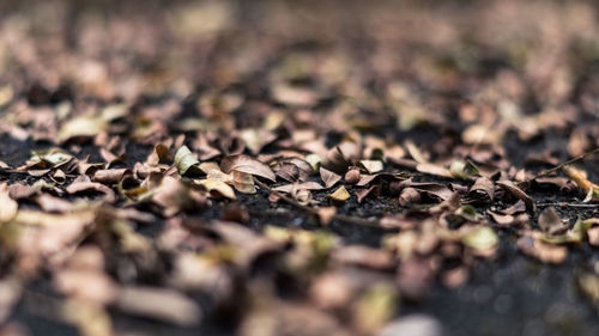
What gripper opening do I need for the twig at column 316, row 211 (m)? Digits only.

0.003

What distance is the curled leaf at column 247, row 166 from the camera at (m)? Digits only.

0.470

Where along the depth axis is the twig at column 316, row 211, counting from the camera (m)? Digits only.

0.426

